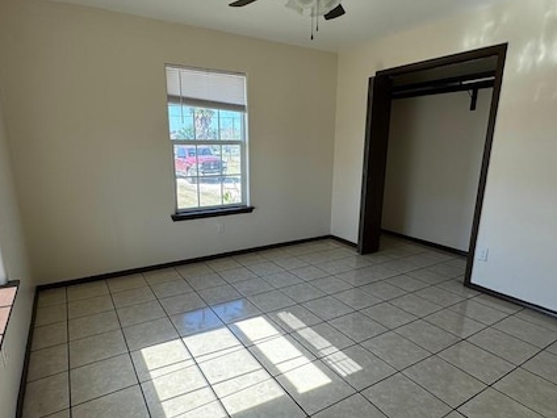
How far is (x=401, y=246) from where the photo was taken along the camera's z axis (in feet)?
15.1

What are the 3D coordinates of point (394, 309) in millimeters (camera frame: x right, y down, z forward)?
(968, 851, 2793)

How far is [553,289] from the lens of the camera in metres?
2.67

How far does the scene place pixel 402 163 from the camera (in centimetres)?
492

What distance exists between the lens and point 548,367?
6.88 feet

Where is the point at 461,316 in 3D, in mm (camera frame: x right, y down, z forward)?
(1468, 871, 2699)

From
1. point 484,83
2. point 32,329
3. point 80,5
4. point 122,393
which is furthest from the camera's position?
point 484,83

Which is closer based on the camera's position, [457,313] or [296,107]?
[457,313]

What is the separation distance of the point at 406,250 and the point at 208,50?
3347 mm

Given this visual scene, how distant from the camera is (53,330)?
7.67 feet

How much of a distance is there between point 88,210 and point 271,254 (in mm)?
2055

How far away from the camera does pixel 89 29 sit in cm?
284

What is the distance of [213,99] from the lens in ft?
11.6

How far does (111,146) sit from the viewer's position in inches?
120

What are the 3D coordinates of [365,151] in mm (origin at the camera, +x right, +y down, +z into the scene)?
(1016, -653, 3998)

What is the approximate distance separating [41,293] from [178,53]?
8.36ft

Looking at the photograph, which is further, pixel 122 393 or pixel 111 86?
pixel 111 86

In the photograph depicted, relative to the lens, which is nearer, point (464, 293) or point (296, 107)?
point (464, 293)

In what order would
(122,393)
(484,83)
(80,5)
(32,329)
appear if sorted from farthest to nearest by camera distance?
(484,83)
(80,5)
(32,329)
(122,393)

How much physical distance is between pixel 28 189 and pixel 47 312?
3.40 feet

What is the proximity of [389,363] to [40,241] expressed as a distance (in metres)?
2.99

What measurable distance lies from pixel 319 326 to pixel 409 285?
49.2 inches

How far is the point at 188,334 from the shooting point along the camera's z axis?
2356mm
